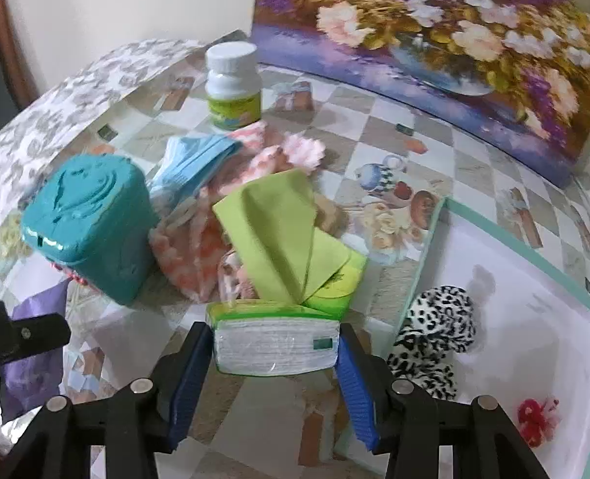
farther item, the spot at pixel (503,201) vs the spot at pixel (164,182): spot at pixel (503,201)
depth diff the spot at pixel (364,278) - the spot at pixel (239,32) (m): -0.244
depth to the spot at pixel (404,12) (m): 0.320
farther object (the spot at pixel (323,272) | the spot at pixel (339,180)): spot at pixel (339,180)
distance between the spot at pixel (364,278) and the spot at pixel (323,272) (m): 0.049
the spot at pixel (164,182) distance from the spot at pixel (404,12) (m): 0.402
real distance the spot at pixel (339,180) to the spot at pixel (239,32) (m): 0.421
